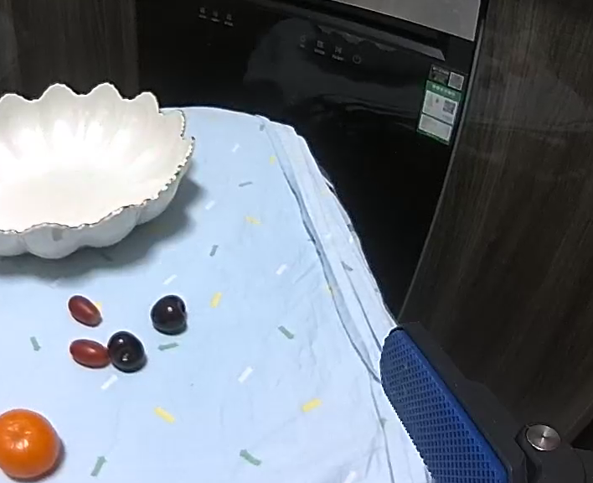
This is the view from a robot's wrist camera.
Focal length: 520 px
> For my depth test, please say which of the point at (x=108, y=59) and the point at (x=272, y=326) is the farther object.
My answer is the point at (x=108, y=59).
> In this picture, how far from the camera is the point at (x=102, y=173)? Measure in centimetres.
I'd say 53.5 centimeters.
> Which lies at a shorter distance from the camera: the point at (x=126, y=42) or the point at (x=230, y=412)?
The point at (x=230, y=412) is closer.
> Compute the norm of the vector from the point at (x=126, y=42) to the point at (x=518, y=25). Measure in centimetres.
About 68.6 centimeters apart.
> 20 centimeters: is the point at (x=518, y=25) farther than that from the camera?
Yes.
